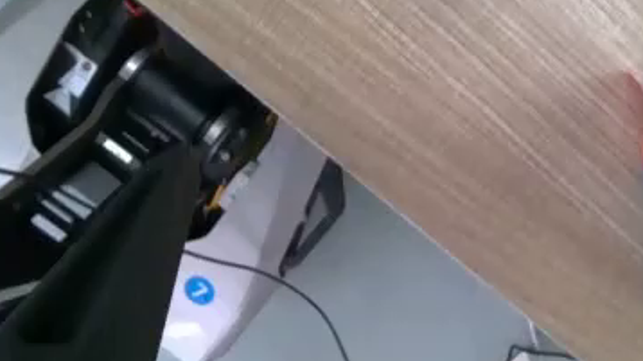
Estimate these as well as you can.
3D dist the spot at column 487, row 70 to the spot at column 595, row 44 (meters):
0.048
3D dist the spot at column 383, row 331 to the spot at column 512, row 105 (meters):
0.982
3D dist the spot at column 410, row 24 to the spot at column 388, row 232 (meters):
0.876
